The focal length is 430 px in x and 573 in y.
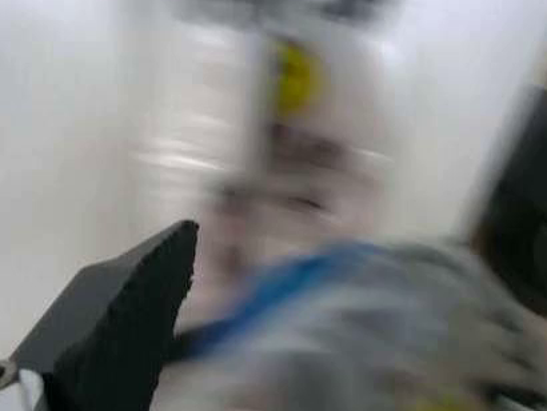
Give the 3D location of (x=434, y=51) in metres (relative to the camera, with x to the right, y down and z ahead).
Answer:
(0.219, -0.158, 0.573)

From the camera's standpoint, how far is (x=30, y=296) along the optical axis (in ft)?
1.621

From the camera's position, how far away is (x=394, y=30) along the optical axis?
52.4cm

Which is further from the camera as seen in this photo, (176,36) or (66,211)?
(66,211)

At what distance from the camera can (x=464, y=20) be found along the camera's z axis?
0.570 m

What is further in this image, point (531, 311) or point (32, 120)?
point (531, 311)

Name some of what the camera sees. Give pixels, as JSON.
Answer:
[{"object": "blurred bag", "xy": [411, 366]}]

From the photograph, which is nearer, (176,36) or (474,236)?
(176,36)

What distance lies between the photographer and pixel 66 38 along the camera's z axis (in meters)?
0.381

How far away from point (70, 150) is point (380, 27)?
1.049 ft

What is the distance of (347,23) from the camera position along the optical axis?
42.5cm

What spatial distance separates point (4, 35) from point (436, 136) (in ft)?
1.842

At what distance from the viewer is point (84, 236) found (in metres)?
0.485

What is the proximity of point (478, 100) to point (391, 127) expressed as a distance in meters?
0.180

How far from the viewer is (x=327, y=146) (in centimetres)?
49.0

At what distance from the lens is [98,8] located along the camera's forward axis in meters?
0.377

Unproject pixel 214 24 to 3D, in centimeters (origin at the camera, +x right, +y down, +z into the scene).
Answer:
(-4.7, -11.0, 36.7)

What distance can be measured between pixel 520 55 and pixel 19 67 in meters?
0.679
